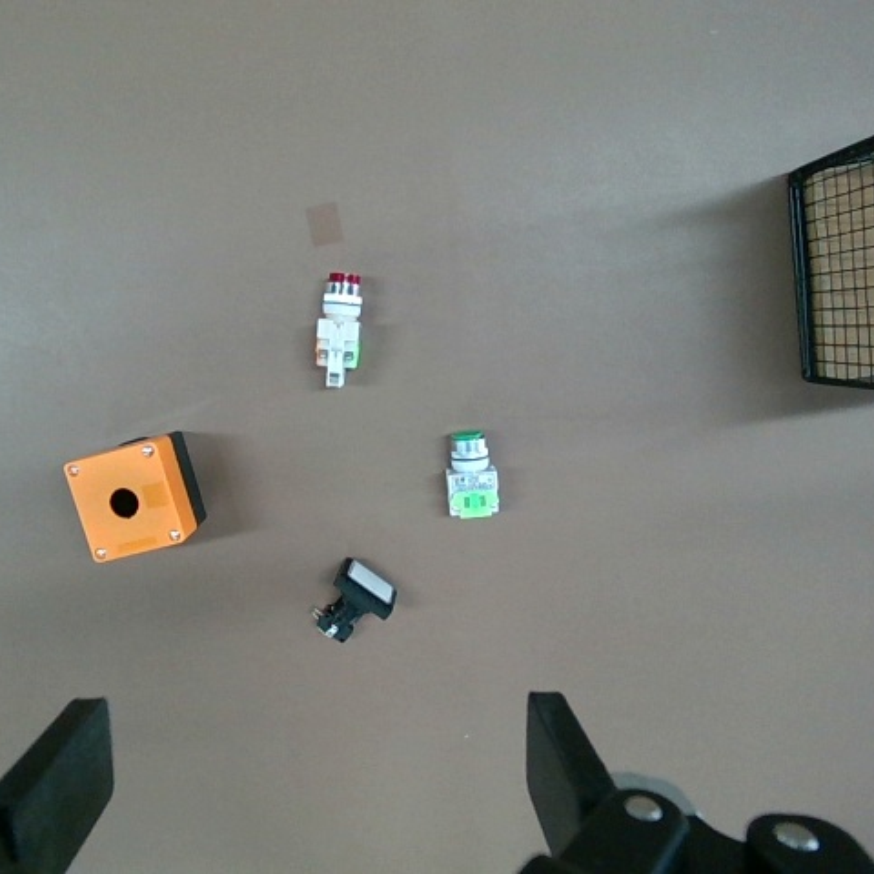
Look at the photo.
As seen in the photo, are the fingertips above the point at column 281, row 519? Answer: no
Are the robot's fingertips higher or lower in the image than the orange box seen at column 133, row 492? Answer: lower
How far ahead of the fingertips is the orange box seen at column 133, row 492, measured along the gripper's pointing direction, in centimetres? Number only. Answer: 34.0
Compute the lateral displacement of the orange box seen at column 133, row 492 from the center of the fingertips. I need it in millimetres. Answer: 158 left
